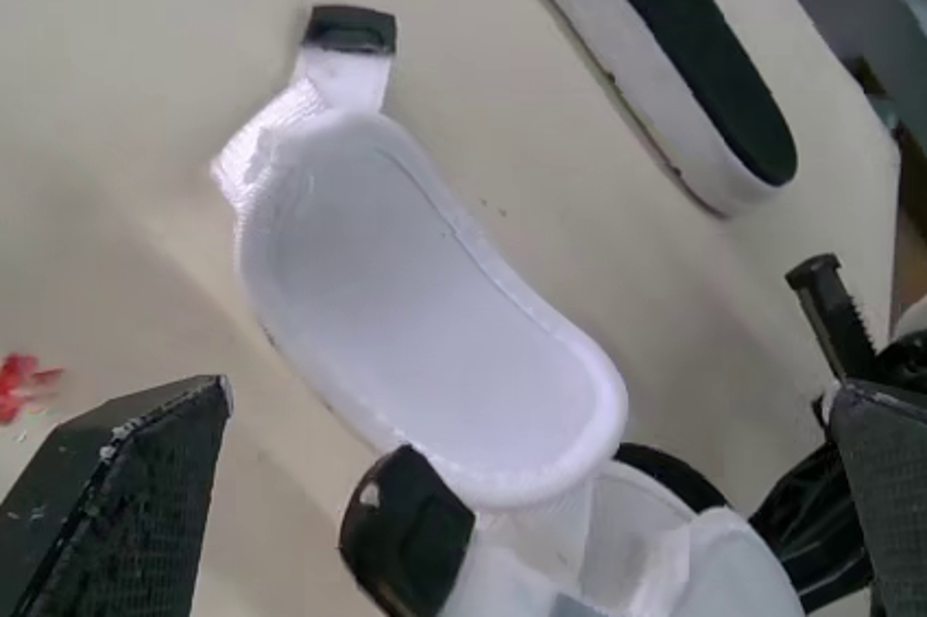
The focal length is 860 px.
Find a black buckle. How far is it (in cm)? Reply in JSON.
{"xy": [402, 537], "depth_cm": 10.0}
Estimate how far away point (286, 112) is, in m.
0.19
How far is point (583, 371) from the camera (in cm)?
15.0
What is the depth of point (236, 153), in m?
0.18
